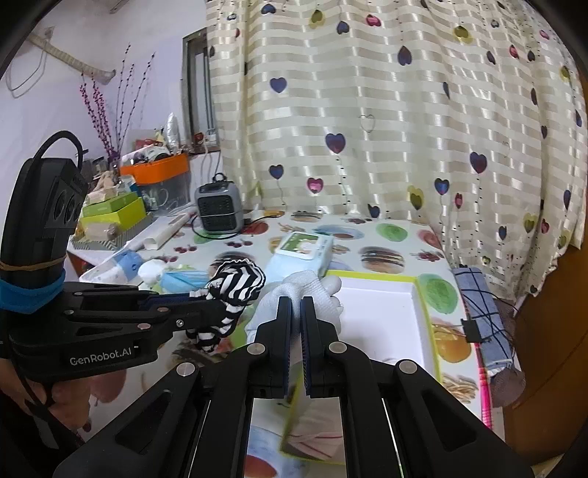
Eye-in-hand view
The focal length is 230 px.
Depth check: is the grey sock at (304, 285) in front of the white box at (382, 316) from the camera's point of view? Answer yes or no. yes
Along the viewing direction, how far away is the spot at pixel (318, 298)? about 12.8cm
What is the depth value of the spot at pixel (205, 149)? about 77.2cm
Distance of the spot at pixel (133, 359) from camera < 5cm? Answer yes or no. no
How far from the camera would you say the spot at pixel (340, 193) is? about 67.5cm
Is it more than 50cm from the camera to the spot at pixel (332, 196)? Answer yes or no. yes
